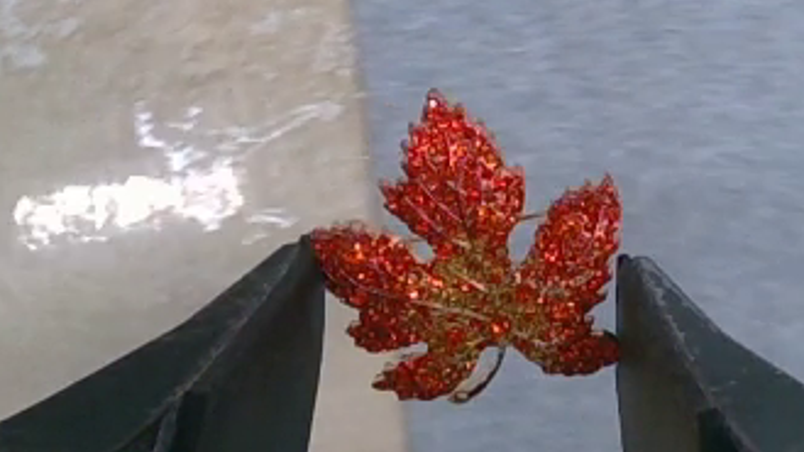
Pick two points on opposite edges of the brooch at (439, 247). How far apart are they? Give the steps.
Real size ≈ 4.4 cm
Edges: (311, 243), (614, 253)
Apparent size = √((614 − 311)² + (253 − 243)²) = 303 px
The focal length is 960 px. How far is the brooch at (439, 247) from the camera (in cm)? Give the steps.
Distance = focal length × real size / apparent size = 960 × 4.4 / 303 = 13.9 cm
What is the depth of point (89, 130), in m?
0.254
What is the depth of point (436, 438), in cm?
25.6
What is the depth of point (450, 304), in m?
0.137
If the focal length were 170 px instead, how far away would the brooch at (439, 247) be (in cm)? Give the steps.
Distance = focal length × real size / apparent size = 170 × 4.4 / 303 = 2.5 cm
